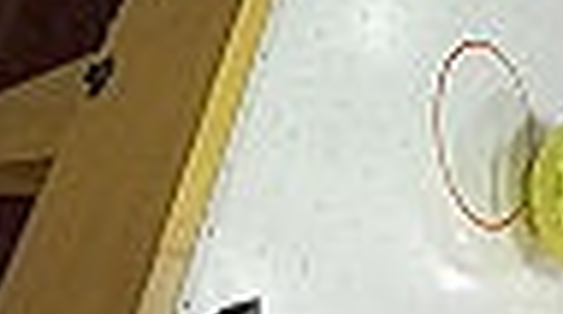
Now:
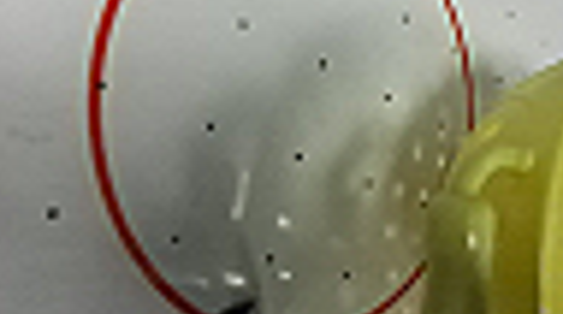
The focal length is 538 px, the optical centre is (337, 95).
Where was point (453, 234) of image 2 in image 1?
[557, 168]
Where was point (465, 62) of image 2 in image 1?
[529, 116]
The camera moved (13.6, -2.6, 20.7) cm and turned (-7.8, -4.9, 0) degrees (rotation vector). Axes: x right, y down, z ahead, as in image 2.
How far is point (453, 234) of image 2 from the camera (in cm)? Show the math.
Match in image 1: (557, 168)
Lens distortion: small
With the camera's turn undone = (557, 168) rotated by (7.8, 4.9, 0) degrees = (610, 96)
Parallax in x = 610 - 453 = 157 px
Pixels from centre = 610 - 337 = 273 px
Depth = (focal length * move right - pixels from centre * move ahead) / parallax = (538 * 13.6 - 273 * 20.7) / 157 = (7316.8 - 5651.1) / 157 = 1665.7 / 157 = 10.6 cm
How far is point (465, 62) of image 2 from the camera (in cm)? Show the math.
Match in image 1: (529, 116)
Lens distortion: small
With the camera's turn undone = (529, 116) rotated by (7.8, 4.9, 0) degrees = (584, 42)
Parallax in x = 584 - 465 = 119 px
Pixels from centre = 584 - 337 = 247 px
Depth = (focal length * move right - pixels from centre * move ahead) / parallax = (538 * 13.6 - 247 * 20.7) / 119 = (7316.8 - 5112.9) / 119 = 2203.9 / 119 = 18.5 cm
